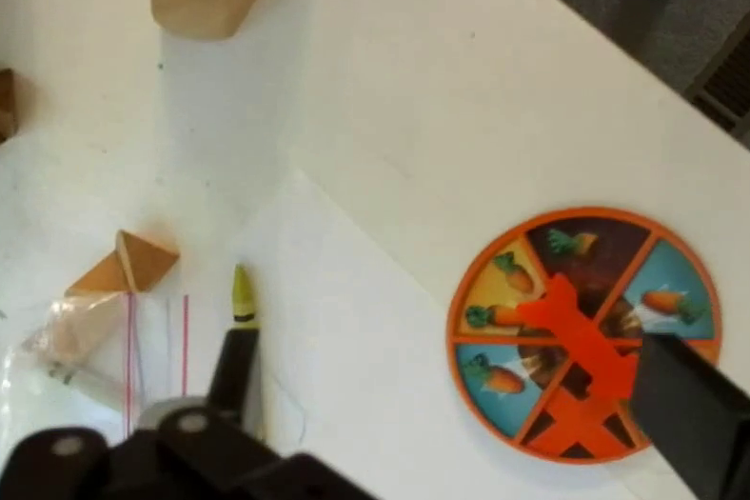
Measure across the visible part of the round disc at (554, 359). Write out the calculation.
Real size ≈ 9.6 cm
Edges: (494, 433), (665, 226)
Apparent size = √((665 − 494)² + (433 − 226)²) = 268 px
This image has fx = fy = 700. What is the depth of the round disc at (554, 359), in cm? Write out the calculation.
Depth = focal length × real size ÷ apparent size = 700 × 9.6 ÷ 268 = 25.1 cm
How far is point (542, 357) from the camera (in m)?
0.256
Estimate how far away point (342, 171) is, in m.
0.253
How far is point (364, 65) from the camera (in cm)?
24.4
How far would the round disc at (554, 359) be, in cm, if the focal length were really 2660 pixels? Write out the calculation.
Depth = focal length × real size ÷ apparent size = 2660 × 9.6 ÷ 268 = 95.3 cm
